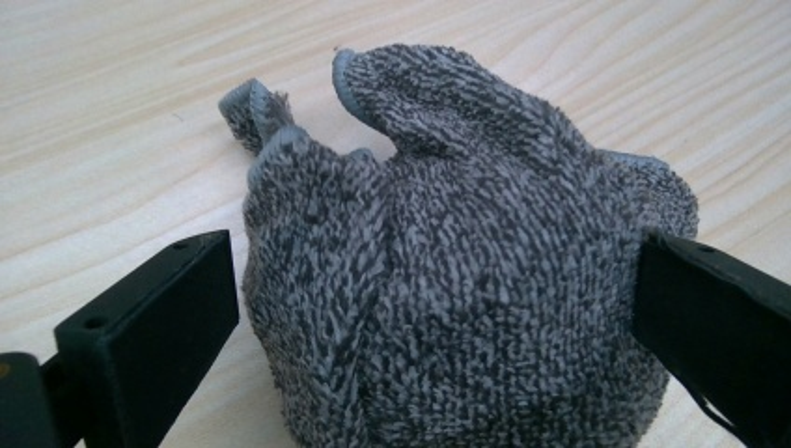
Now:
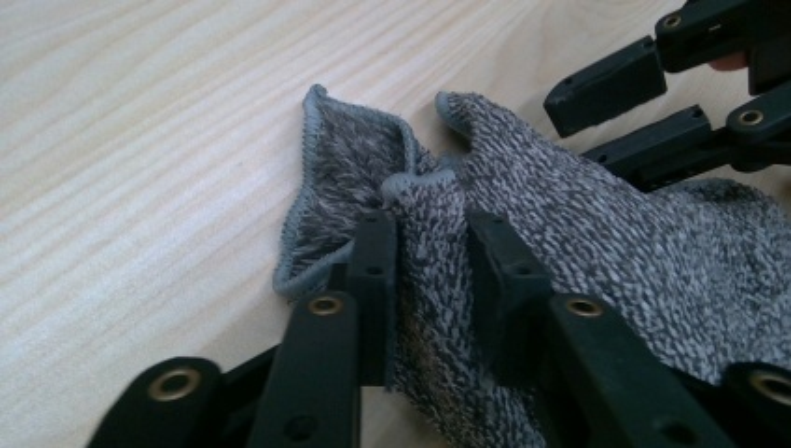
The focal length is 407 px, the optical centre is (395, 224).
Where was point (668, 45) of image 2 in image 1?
moved
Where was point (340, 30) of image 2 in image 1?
[757, 29]
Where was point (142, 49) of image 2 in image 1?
[596, 31]
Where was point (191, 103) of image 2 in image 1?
[640, 80]
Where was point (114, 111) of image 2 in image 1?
[586, 78]
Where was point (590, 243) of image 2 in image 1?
moved
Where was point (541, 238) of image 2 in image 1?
moved
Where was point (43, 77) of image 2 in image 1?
[534, 46]
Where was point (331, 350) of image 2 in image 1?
on the gripper
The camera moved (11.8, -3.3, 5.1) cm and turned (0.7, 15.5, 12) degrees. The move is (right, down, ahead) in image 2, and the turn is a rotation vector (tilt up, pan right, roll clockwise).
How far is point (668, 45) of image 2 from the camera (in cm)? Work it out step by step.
In image 1: it moved, so can't triangulate
Depth ~ 14.2 cm
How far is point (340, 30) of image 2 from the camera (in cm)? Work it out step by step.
In image 1: (757, 29)
Lens distortion: small
With the camera's turn undone = (757, 29) rotated by (-0.7, -15.5, -12) degrees = (557, 16)
Parallax in x = 557 - 340 = 217 px
Pixels from centre = 557 - 395 = 162 px
Depth = (focal length * move right - pixels from centre * move ahead) / parallax = (407 * 11.8 - 162 * 5.1) / 217 = (4802.6 - 826.2) / 217 = 3976.4 / 217 = 18.3 cm
